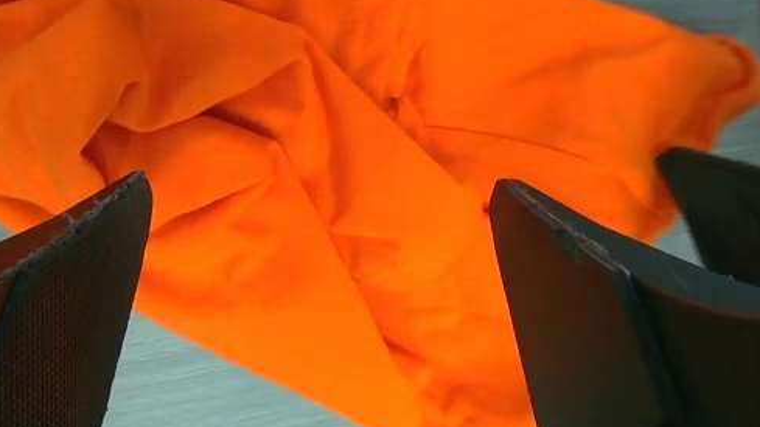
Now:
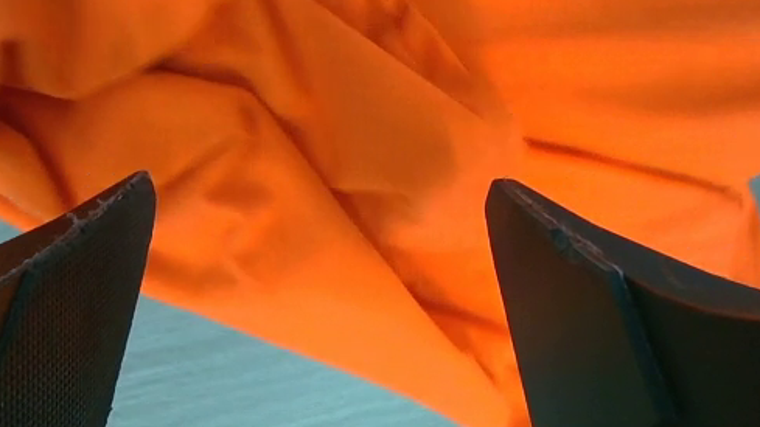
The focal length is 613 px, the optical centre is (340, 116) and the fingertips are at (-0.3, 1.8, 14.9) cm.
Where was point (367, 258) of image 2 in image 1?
[346, 292]
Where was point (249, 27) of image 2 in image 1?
[296, 91]
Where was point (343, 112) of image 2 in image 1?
[356, 172]
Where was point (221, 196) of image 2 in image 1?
[238, 227]
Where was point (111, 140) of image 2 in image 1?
[160, 170]
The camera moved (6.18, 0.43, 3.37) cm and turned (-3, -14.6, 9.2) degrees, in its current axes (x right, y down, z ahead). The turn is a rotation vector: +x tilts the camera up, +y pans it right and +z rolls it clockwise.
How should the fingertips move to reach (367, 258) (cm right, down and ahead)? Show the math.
In image 1: (346, 292)
Lens distortion: small
With the camera's turn undone = (346, 292) rotated by (3, 14.6, -9.2) degrees = (531, 248)
Parallax in x = 531 - 367 = 164 px
Pixels from centre = 531 - 340 = 191 px
Depth = (focal length * move right - pixels from centre * move ahead) / parallax = (613 * 6.18 - 191 * 3.37) / 164 = (3788.34 - 643.67) / 164 = 3144.67 / 164 = 19.2 cm
Right of the camera = (x - centre x) * depth / focal length = (367 - 340) * 19.2 / 613 = 0.8 cm
Down from the camera = (y - centre y) * depth / focal length = (258 - 116) * 19.2 / 613 = 4.4 cm
Offset = (right, down, depth) - fingertips = (0.8, 4.4, 19.2) - (-0.3, 1.8, 14.9) = (1.1, 2.6, 4.3) cm
If I closed now, would that point be between the fingertips? no
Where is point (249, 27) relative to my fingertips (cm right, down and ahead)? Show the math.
In image 1: (296, 91)
Lens distortion: small
With the camera's turn undone = (296, 91) rotated by (3, 14.6, -9.2) degrees = (447, 53)
Parallax in x = 447 - 249 = 198 px
Pixels from centre = 447 - 340 = 107 px
Depth = (focal length * move right - pixels from centre * move ahead) / parallax = (613 * 6.18 - 107 * 3.37) / 198 = (3788.34 - 360.59) / 198 = 3427.75 / 198 = 17.3 cm
Right of the camera = (x - centre x) * depth / focal length = (249 - 340) * 17.3 / 613 = -2.6 cm
Down from the camera = (y - centre y) * depth / focal length = (27 - 116) * 17.3 / 613 = -2.5 cm
Offset = (right, down, depth) - fingertips = (-2.6, -2.5, 17.3) - (-0.3, 1.8, 14.9) = (-2.3, -4.3, 2.4) cm
If I closed now, would that point be between the fingertips? no
